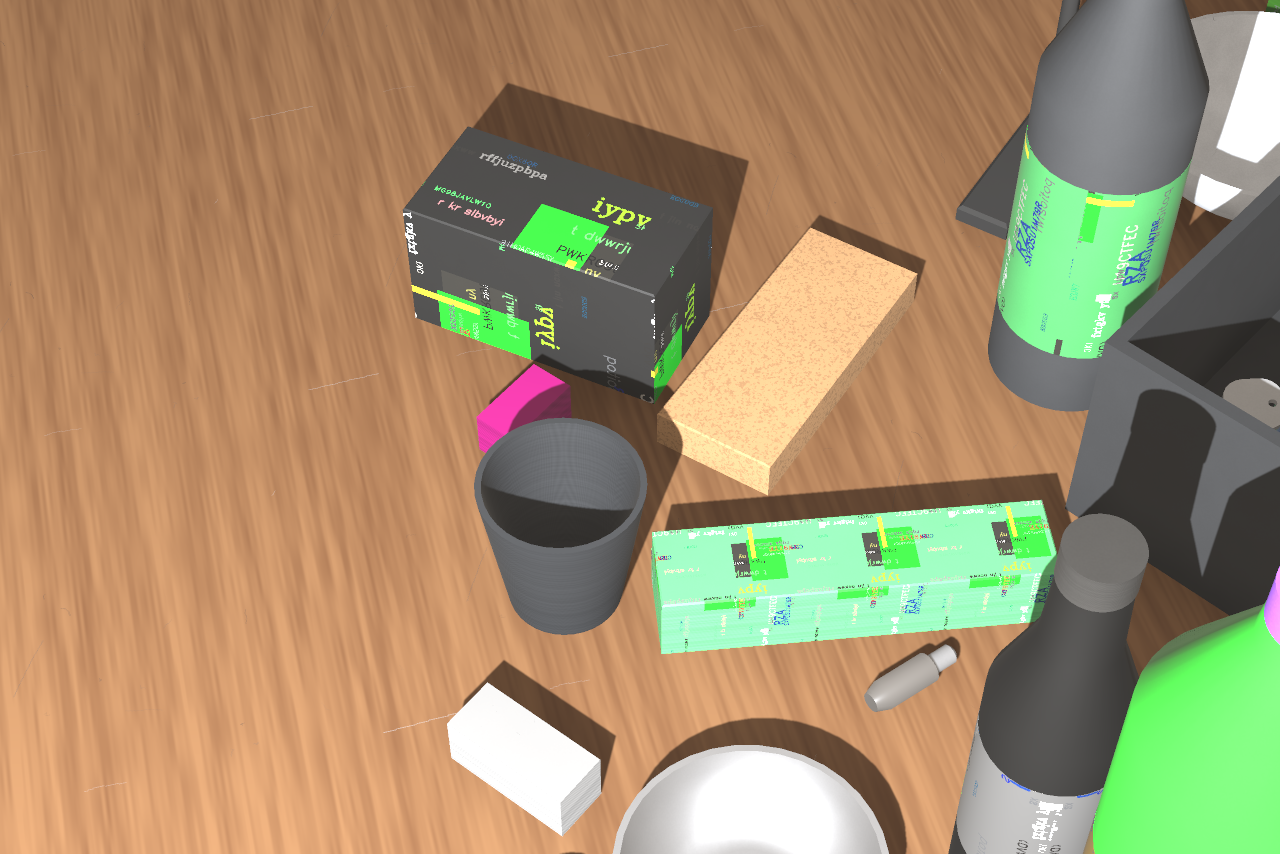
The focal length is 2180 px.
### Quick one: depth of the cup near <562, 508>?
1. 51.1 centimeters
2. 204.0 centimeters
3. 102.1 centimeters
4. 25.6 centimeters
3

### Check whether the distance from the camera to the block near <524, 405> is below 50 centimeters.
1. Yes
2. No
2

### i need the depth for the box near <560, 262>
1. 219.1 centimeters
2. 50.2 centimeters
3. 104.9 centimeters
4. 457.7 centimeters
3

